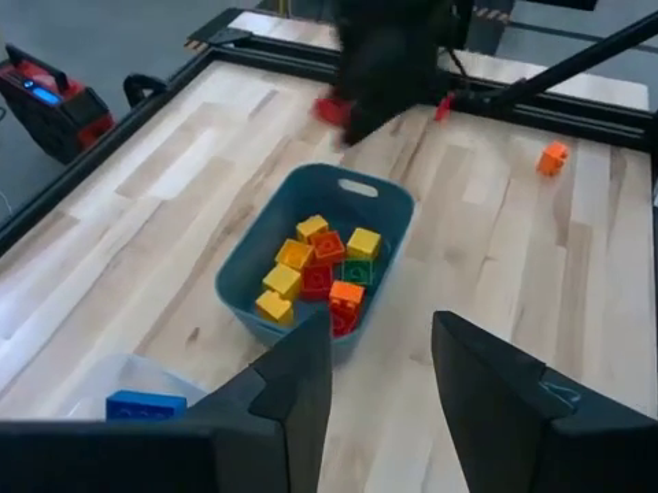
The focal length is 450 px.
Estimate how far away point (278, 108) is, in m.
0.705
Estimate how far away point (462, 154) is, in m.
0.631
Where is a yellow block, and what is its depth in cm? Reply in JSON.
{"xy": [283, 280], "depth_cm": 46.3}
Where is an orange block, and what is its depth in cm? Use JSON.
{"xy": [554, 156], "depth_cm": 58.0}
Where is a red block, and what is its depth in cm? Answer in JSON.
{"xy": [317, 273], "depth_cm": 48.6}
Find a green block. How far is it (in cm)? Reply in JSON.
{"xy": [357, 267], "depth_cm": 48.6}
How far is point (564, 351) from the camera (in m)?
0.446
